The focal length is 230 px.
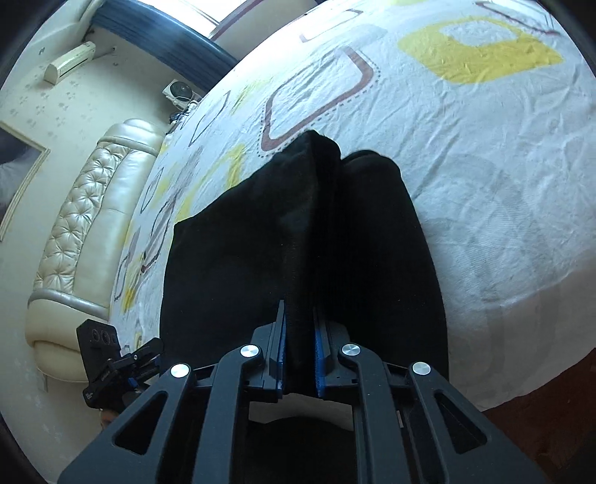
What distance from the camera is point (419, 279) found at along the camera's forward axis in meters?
0.114

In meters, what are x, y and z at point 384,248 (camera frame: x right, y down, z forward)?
(0.047, 0.000, 0.122)

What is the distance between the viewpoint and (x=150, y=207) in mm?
874

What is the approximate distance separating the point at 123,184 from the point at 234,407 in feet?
5.645

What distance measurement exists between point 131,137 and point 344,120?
190.5 centimetres

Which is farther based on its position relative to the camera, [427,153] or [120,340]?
[120,340]

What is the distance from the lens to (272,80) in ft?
1.548

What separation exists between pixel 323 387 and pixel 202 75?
10.944 feet

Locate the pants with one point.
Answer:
(238,253)

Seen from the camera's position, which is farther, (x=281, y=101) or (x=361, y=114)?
(x=281, y=101)

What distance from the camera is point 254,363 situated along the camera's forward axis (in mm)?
73

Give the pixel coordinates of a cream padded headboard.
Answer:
(82, 231)

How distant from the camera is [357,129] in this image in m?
0.221

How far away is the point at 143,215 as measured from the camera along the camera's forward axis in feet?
3.071

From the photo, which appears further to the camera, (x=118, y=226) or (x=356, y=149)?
(x=118, y=226)

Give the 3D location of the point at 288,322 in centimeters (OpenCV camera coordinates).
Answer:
(-0.5, 3.4, 10.1)

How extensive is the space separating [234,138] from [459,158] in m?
0.441

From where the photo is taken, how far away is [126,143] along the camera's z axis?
1257 mm

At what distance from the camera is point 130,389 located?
209 millimetres
